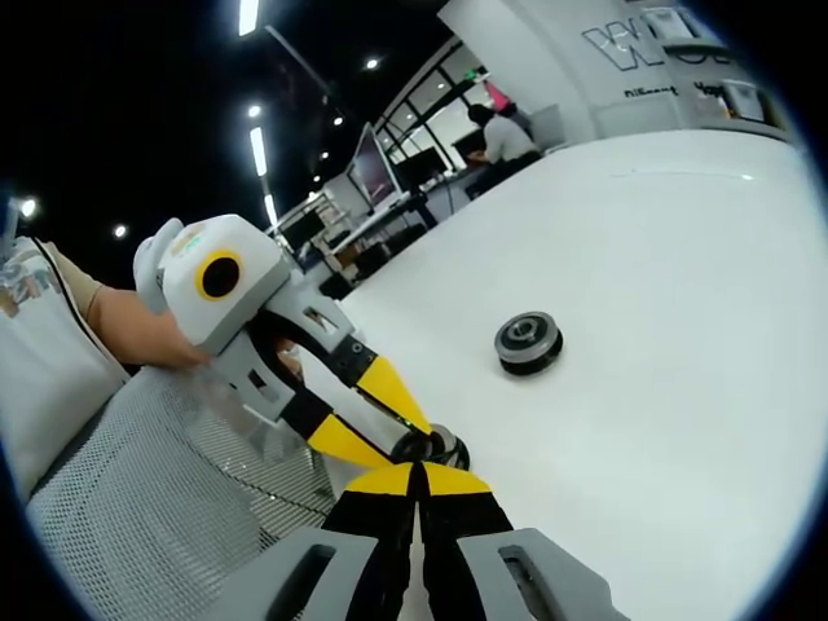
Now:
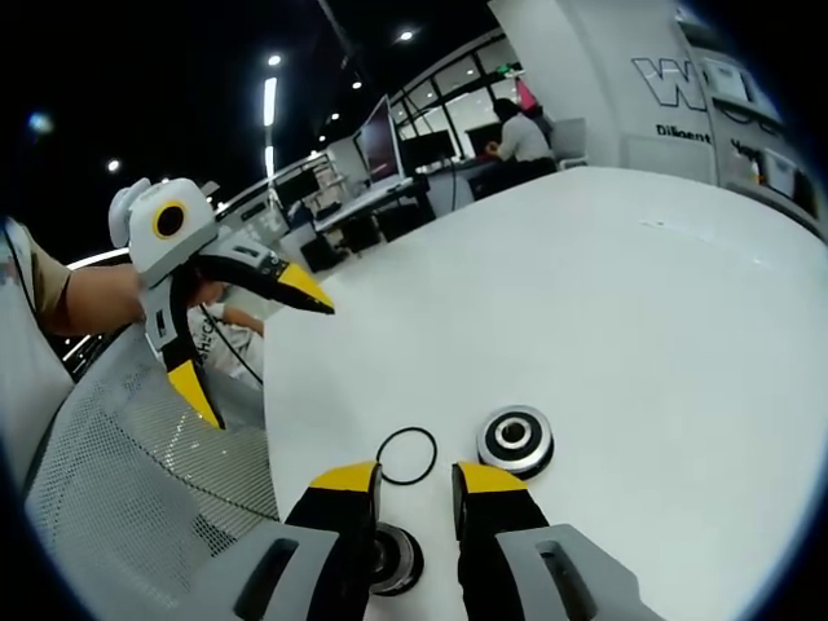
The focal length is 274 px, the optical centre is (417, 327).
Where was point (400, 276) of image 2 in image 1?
[415, 271]
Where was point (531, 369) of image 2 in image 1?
[534, 297]
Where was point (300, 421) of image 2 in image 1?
[343, 394]
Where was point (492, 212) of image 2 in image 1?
[488, 205]
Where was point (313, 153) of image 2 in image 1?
[311, 194]
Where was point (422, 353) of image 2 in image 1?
[442, 314]
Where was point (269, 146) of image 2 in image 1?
[268, 195]
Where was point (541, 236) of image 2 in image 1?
[530, 209]
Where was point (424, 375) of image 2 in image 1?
[447, 328]
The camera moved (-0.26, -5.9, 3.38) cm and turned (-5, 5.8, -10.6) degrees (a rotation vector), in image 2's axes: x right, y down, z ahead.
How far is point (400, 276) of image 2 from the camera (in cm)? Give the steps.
Match in image 1: (415, 271)
Lens distortion: small
Corrected for the turn = (415, 271) rotated by (5, -5.8, 10.6) degrees = (400, 243)
Shift in y = 243 - 276 = -33 px
Pixels from centre = 243 - 327 = -84 px
Depth = (focal length * move down - pixels from centre * move ahead) / shift = (274 * (-5.9) - (-84) * 3.38) / (-33) = (-1616.6 - (-283.92)) / (-33) = -1332.68 / (-33) = 40.4 cm
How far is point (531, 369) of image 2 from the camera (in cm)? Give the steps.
Match in image 1: (534, 297)
Lens distortion: too large to triangulate
Depth: about 18.8 cm
